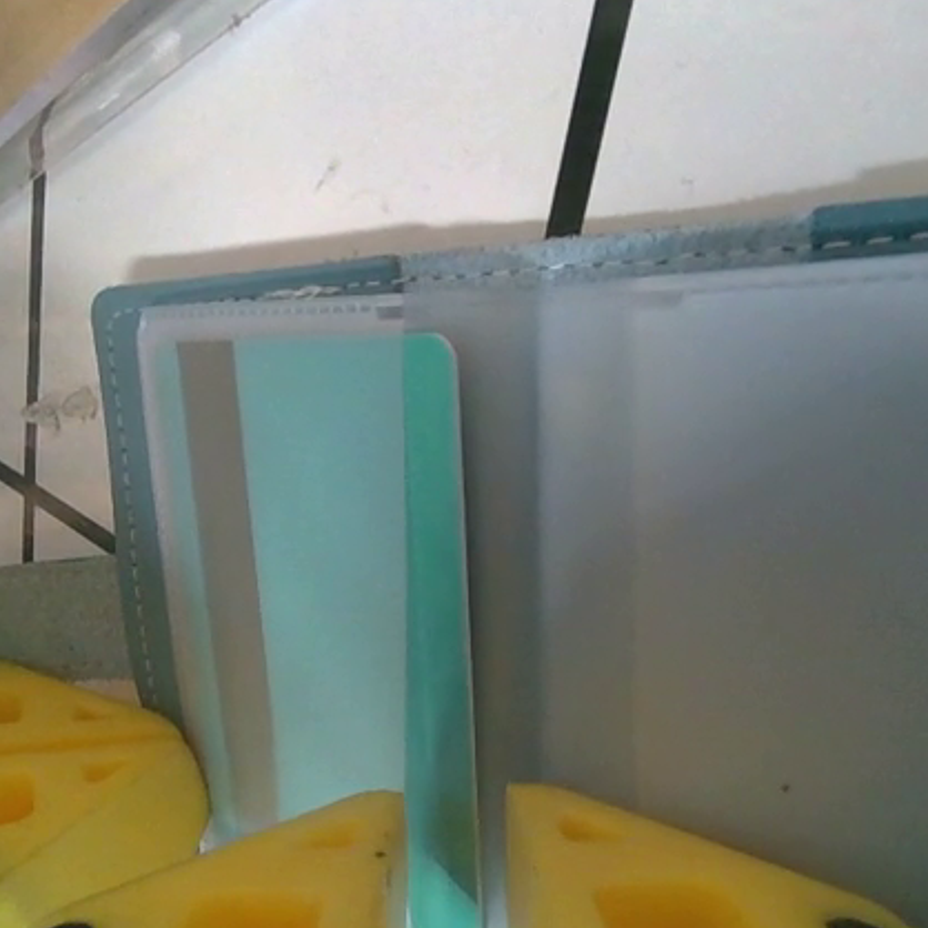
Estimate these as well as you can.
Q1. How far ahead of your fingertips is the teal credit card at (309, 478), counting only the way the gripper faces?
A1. 2.6 cm.

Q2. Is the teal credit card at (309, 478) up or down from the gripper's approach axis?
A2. Up.

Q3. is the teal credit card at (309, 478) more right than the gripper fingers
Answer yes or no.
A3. No.

